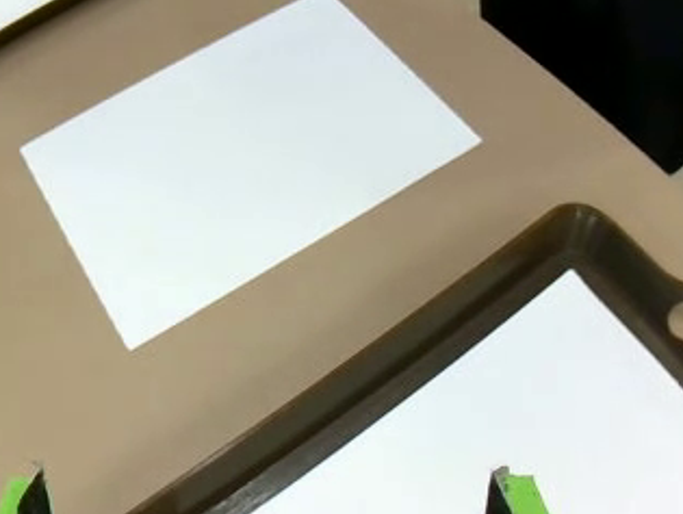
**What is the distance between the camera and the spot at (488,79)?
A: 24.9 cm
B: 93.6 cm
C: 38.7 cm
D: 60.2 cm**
D

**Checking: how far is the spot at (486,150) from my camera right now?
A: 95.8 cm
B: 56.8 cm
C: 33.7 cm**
B

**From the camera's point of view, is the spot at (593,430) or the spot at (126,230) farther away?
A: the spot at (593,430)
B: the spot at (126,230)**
B

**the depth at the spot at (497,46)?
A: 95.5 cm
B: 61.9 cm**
B

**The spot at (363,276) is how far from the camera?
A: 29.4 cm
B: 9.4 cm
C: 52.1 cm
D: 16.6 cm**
C

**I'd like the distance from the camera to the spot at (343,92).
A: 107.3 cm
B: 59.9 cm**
B

